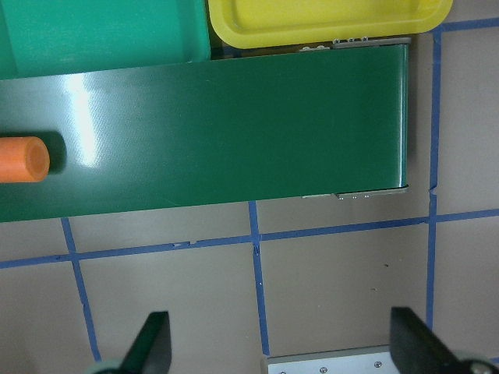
**Question:** Estimate how far the green tray seen at (49, 37) sits to the left or right of the gripper tips.
a) 24.5 centimeters to the left
b) 24.5 centimeters to the right
**Answer:** a)

**Question:** How do I reposition the tool tip sideways and up or down so it's aimed at the yellow tray seen at (246, 23)?
a) 1.8 centimeters to the left, 21.6 centimeters up
b) 1.8 centimeters to the left, 21.6 centimeters down
**Answer:** a)

**Question:** How far forward, along the gripper's axis, is the yellow tray seen at (246, 23) from the tips of the jaws?
a) 28.2 centimeters
b) 57.6 centimeters
c) 40.3 centimeters
**Answer:** a)

